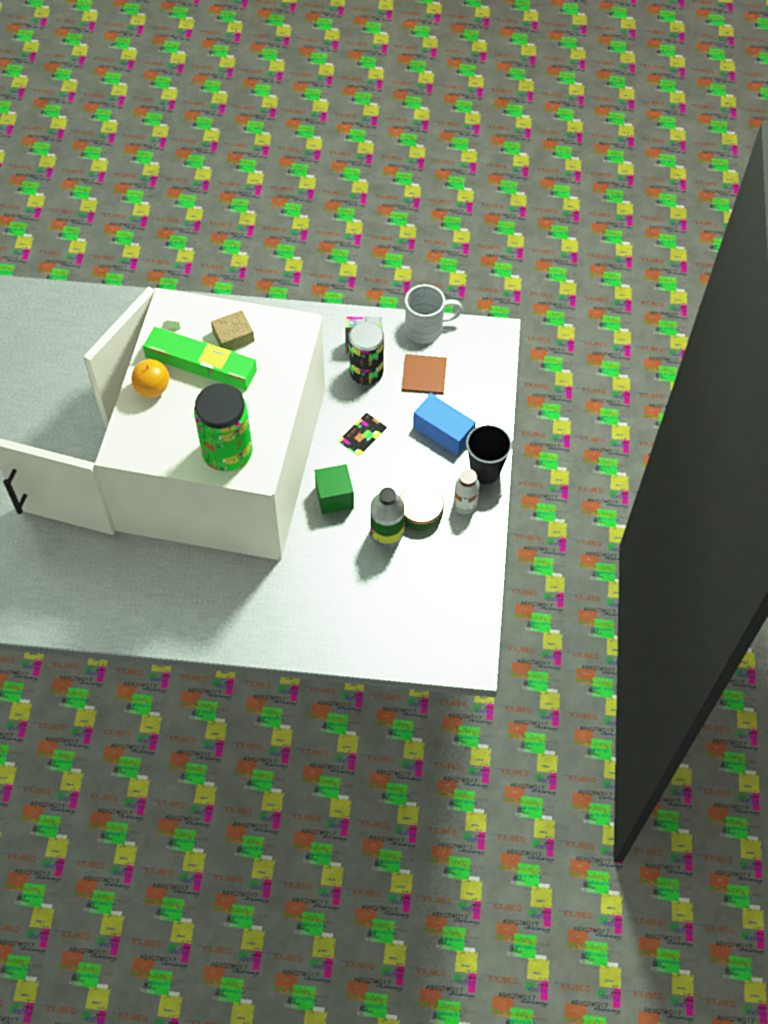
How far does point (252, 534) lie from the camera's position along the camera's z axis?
95.40 inches

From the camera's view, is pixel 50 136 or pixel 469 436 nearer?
pixel 469 436

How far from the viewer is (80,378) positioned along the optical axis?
2678 mm

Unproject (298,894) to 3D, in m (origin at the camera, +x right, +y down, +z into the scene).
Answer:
(-0.191, 0.853, 3.104)

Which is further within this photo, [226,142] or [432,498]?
[226,142]

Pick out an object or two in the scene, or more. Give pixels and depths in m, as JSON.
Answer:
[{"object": "block", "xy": [443, 423], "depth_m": 2.575}, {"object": "can", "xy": [366, 353], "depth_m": 2.580}]

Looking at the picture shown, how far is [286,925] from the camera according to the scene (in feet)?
10.074

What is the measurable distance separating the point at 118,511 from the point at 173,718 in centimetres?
99.0

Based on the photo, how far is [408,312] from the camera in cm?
266.8

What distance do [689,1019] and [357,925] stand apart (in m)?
0.740

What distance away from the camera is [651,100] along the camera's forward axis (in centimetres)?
431.0

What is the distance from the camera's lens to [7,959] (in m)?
3.029

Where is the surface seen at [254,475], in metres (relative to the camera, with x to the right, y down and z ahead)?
(-0.215, -0.061, 2.307)

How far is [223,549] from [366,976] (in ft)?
3.625

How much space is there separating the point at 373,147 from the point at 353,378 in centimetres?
174.9

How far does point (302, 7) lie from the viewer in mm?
4498

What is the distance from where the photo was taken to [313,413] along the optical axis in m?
2.568

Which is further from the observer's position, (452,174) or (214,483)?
(452,174)
